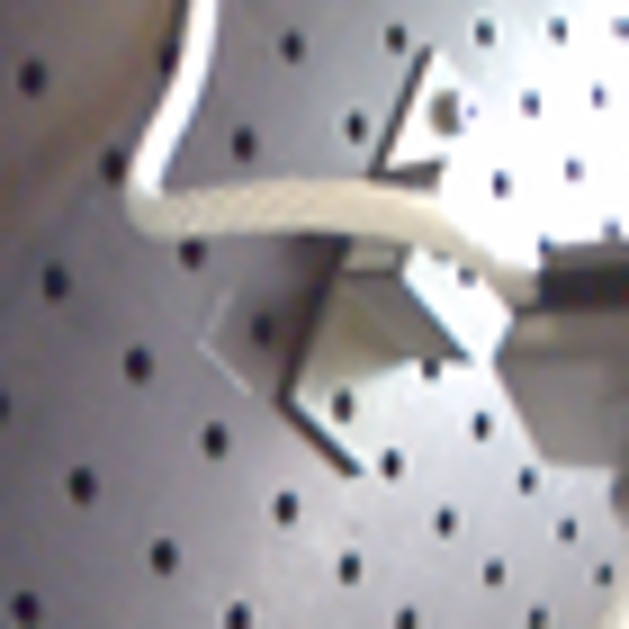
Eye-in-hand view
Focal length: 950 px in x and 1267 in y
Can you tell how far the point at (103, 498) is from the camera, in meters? 0.212 meters.
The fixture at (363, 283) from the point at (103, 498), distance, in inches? 3.0 inches.
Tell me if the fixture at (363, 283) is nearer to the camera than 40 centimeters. Yep.
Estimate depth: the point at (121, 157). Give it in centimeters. 21.7 centimeters.
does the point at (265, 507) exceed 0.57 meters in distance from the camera Nope.
